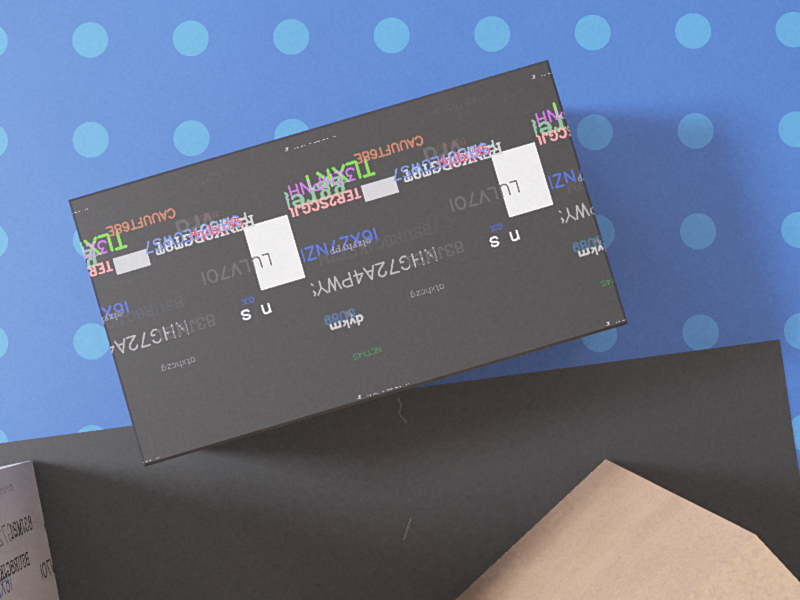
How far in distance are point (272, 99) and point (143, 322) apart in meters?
0.102

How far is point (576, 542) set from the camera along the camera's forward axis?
1.108 ft

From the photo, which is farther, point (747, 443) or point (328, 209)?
point (747, 443)

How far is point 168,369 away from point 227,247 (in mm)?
35

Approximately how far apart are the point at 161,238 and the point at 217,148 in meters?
0.076

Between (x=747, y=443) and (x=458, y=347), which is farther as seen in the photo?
(x=747, y=443)

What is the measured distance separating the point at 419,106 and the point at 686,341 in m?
0.124

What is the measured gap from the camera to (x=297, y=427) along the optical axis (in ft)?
1.322

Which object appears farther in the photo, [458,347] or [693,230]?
[693,230]

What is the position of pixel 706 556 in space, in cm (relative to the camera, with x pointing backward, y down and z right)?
(-24.4, 4.8, 5.8)

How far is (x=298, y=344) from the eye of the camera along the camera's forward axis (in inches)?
13.28

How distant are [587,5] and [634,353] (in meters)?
0.111

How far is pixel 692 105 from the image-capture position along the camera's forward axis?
408 mm

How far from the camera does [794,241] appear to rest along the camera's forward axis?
1.332 feet

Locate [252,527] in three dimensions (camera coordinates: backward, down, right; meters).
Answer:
(-0.402, 0.071, -0.046)

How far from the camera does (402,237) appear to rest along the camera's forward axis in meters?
0.339

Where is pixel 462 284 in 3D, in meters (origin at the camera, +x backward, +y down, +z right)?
(-0.338, -0.004, 0.016)

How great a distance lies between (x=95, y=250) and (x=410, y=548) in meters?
0.138

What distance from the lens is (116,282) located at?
338 mm

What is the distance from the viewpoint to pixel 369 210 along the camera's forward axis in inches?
13.34

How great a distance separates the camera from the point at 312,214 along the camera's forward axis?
33.9 centimetres
